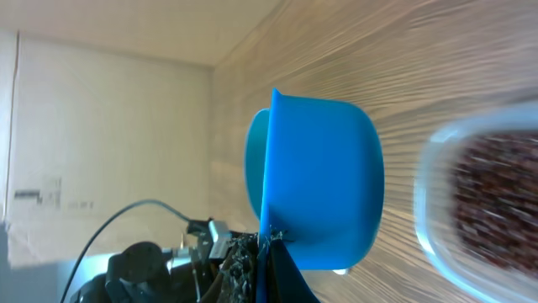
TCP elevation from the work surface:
8.8 in.
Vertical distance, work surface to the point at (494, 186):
2.0 in.
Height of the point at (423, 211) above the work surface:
2.8 in.
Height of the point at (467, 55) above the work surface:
0.0 in.
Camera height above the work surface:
10.4 in.
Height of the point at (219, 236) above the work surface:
6.3 in.
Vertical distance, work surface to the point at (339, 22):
0.0 in.
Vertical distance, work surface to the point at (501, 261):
1.8 in.
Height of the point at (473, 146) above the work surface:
1.9 in.
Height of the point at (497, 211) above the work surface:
2.0 in.
